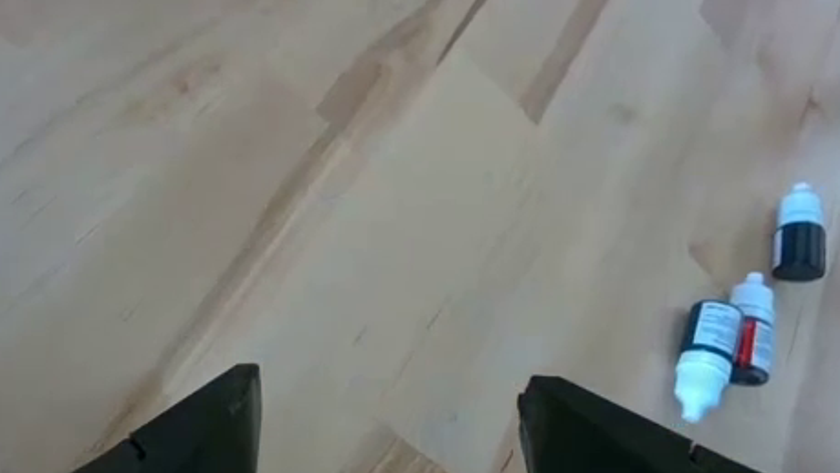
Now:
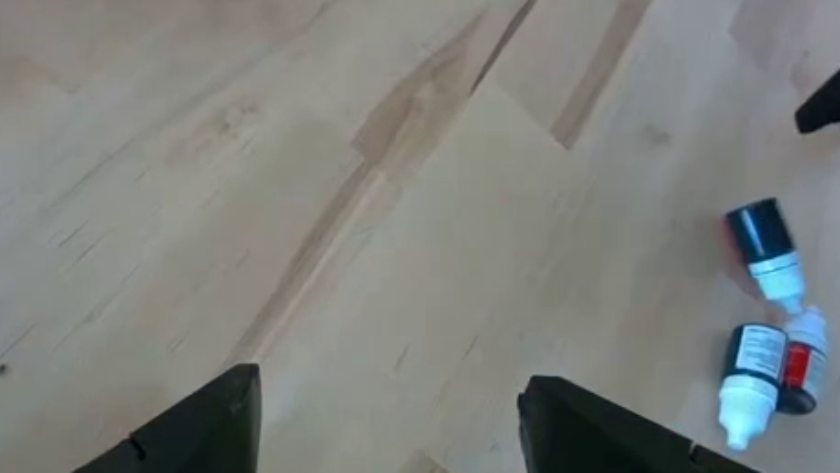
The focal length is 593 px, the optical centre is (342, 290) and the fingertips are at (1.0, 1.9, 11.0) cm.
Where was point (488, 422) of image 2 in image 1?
[449, 395]
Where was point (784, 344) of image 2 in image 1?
[739, 320]
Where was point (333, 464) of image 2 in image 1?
[293, 434]
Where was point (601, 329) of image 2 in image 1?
[564, 306]
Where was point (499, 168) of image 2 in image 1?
[466, 141]
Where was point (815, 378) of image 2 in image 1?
[766, 352]
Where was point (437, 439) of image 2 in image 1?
[398, 410]
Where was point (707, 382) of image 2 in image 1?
[664, 355]
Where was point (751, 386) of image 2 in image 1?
[707, 361]
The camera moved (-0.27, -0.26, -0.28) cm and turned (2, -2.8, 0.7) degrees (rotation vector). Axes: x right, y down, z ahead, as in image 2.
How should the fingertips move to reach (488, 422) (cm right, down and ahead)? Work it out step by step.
Same point in image 1: (449, 395)
Lens distortion: small
Corrected for the turn = (449, 395) rotated by (-2, 2.8, -0.7) degrees = (481, 416)
Disparity in x = 481 - 488 = -7 px, too small to triangulate
Depth by eye: about 18.2 cm
Right of the camera = (x - centre x) * depth / focal length = (488 - 342) * 18.2 / 593 = 4.5 cm
Down from the camera = (y - centre y) * depth / focal length = (422 - 290) * 18.2 / 593 = 4.1 cm
From the fingertips = (right, down, depth) - fingertips = (4.5, 4.1, 18.2) - (1.0, 1.9, 11.0) = (3.5, 2.2, 7.2) cm
If I closed now, would that point be between the fingertips? no
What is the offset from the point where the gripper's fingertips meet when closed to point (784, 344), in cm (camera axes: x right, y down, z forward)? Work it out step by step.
Same point in image 1: (739, 320)
Lens distortion: small
Corrected for the turn = (739, 320) rotated by (-2, 2.8, -0.7) degrees = (784, 337)
Disparity in y = 337 - 344 = -7 px, too small to triangulate
Depth by eye: about 21.9 cm
Right of the camera: about 16.5 cm
Down from the camera: about 2.0 cm
From the fingertips = (right, down, depth) - fingertips = (16.5, 2.0, 21.9) - (1.0, 1.9, 11.0) = (15.5, 0.1, 10.9) cm
If I closed now, would that point be between the fingertips? no
